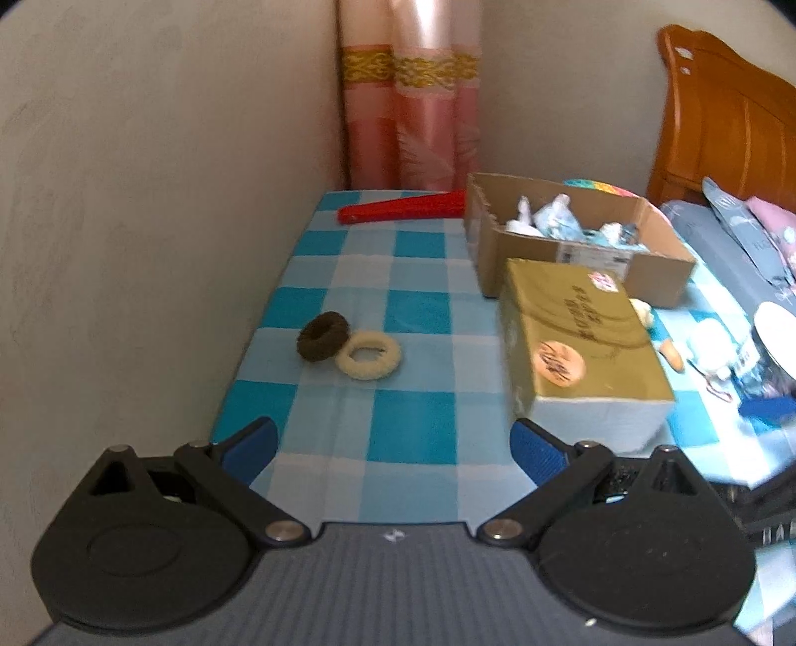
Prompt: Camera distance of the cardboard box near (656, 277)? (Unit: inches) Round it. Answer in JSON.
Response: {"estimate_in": 11}

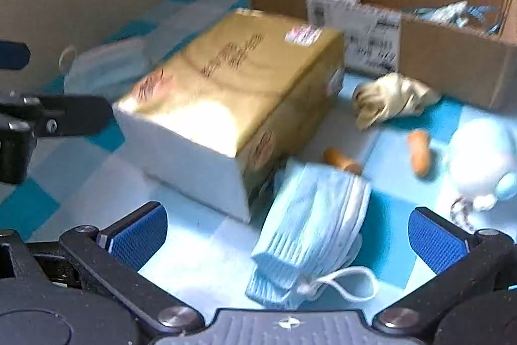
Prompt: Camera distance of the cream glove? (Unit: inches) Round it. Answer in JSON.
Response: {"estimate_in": 10}

